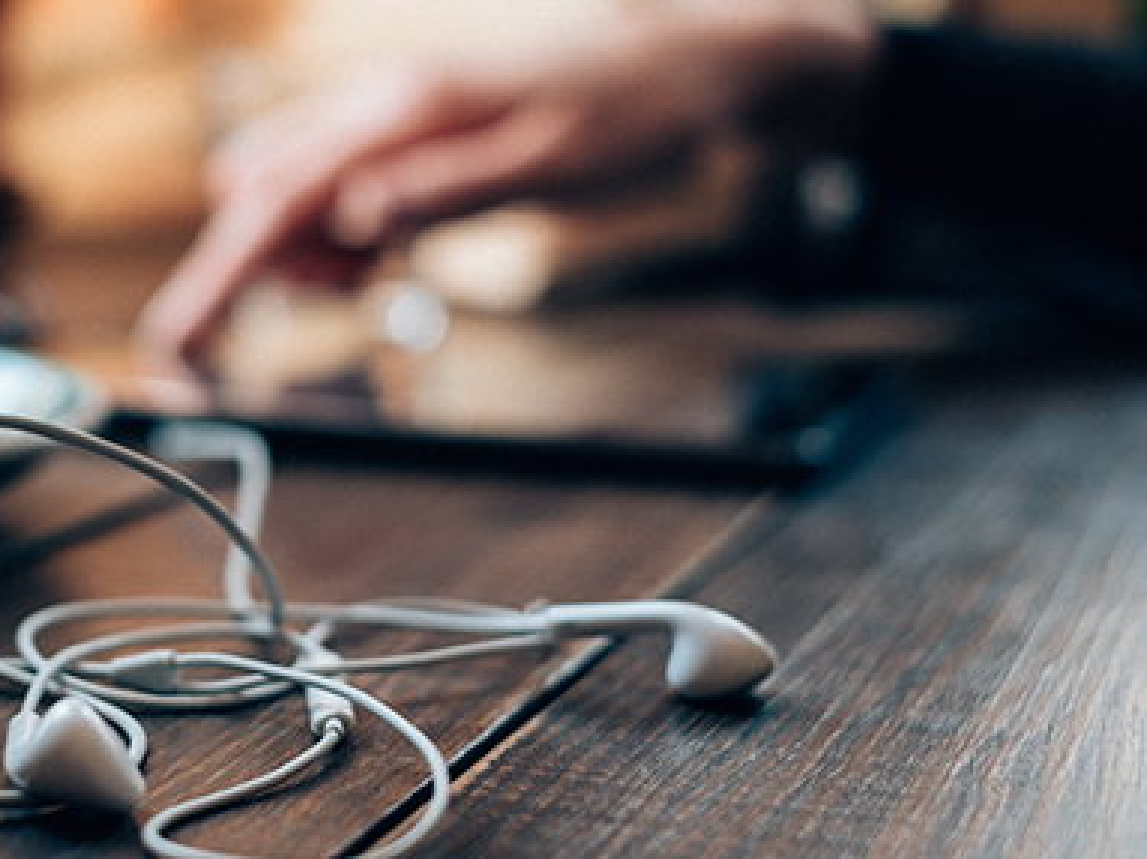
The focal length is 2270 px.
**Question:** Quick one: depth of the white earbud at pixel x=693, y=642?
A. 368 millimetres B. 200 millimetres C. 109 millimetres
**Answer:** A

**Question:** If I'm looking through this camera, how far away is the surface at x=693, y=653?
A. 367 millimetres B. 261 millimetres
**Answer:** A

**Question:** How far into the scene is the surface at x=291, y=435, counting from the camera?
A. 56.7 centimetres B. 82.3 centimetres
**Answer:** A

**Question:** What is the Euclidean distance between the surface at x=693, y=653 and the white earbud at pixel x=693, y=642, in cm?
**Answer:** 0.2 centimetres.

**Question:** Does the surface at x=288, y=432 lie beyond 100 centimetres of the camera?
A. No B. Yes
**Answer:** A

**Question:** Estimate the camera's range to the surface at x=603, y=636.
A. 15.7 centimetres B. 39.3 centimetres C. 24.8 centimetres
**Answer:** B

